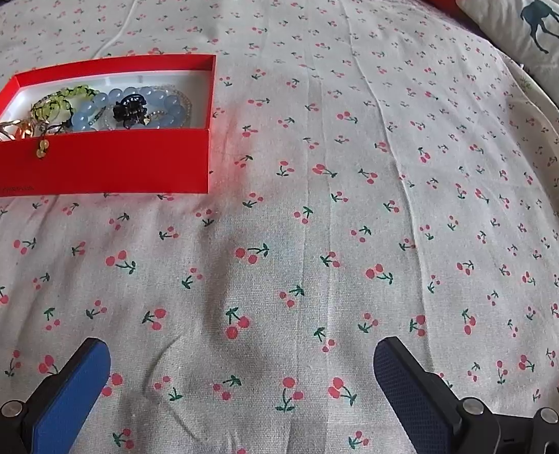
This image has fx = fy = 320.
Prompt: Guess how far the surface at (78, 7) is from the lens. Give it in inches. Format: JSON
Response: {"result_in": 12.5}

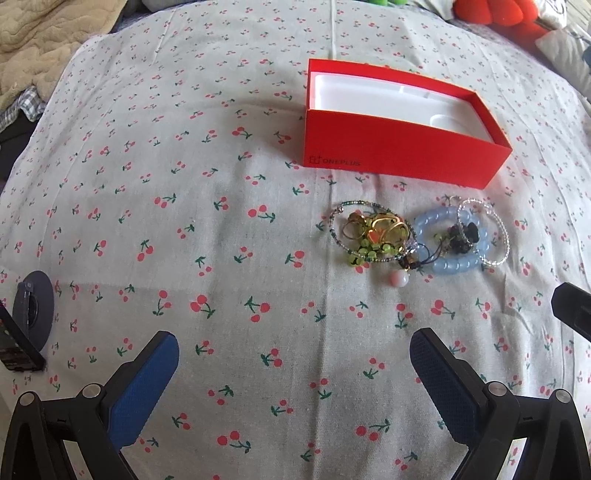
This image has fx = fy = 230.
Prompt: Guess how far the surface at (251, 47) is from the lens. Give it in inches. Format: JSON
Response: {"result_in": 12.3}

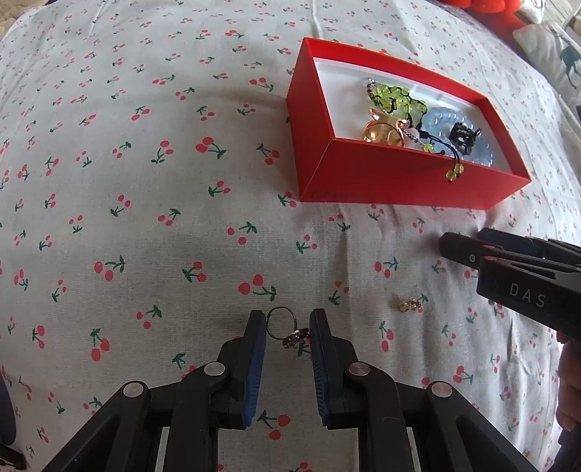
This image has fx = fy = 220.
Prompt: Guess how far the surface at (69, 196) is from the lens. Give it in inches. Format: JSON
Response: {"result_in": 4.9}

